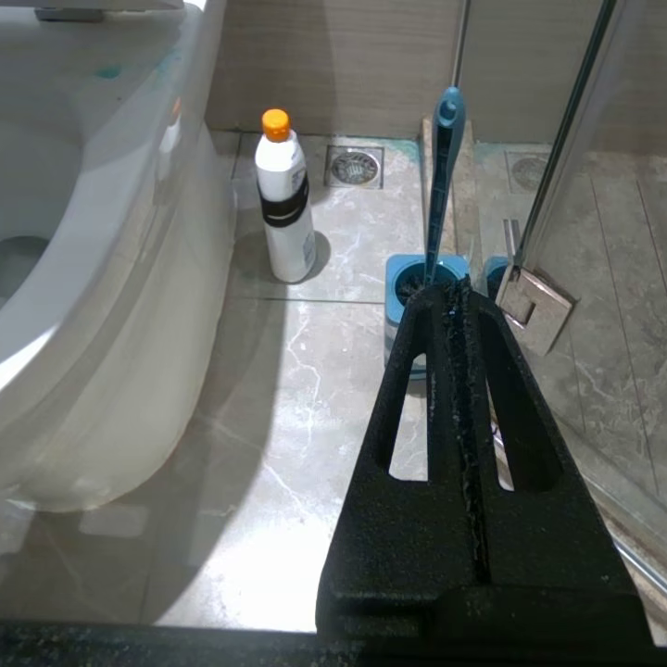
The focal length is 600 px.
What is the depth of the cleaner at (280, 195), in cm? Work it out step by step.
Actual size: about 5.8 cm
Endpoints: (260, 199), (308, 191)
Size in pixels = sqrt((308 - 260)^2 + (199 - 191)^2) = 49 px
Distance from the camera = focal length * actual size / size in pixels = 600 * 5.8 / 49 = 71.0 cm
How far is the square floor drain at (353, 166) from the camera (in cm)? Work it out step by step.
Actual size: about 8.6 cm
Endpoints: (326, 165), (381, 168)
Size in pixels = sqrt((381 - 326)^2 + (168 - 165)^2) = 55 px
Distance from the camera = focal length * actual size / size in pixels = 600 * 8.6 / 55 = 93.8 cm
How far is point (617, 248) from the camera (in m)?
0.412
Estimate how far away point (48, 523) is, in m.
0.654
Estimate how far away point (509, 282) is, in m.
0.506
